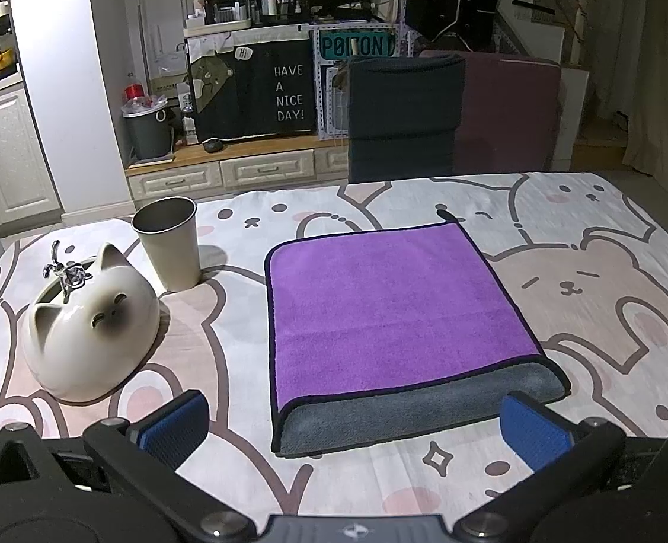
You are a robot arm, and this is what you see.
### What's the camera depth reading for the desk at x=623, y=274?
Estimated at 564 millimeters.

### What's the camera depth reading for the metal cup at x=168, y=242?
Estimated at 508 millimeters.

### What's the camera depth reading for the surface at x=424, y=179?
Estimated at 785 millimeters.

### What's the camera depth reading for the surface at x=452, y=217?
Estimated at 683 millimeters.

